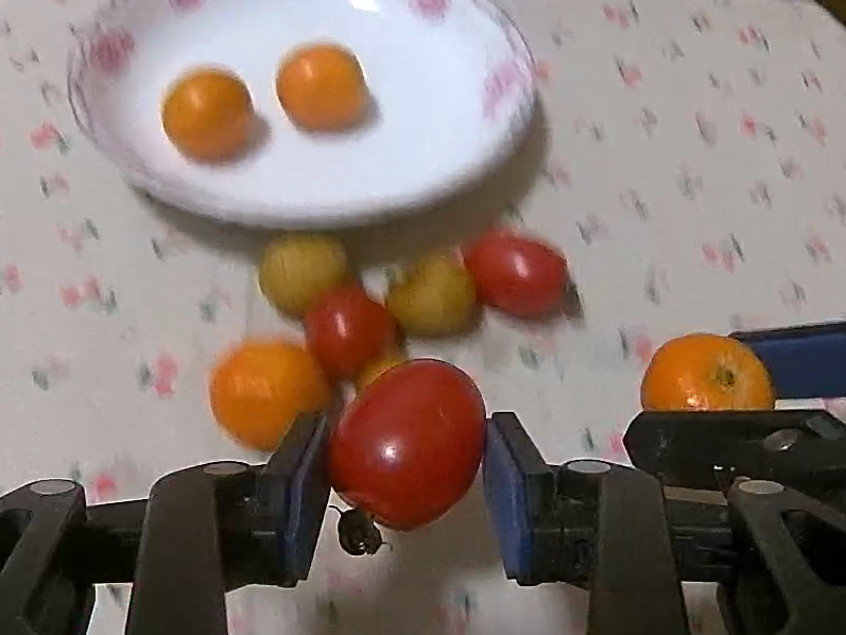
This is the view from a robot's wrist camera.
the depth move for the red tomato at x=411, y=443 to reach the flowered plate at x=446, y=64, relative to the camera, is farther
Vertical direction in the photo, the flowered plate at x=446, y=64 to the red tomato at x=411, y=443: down.
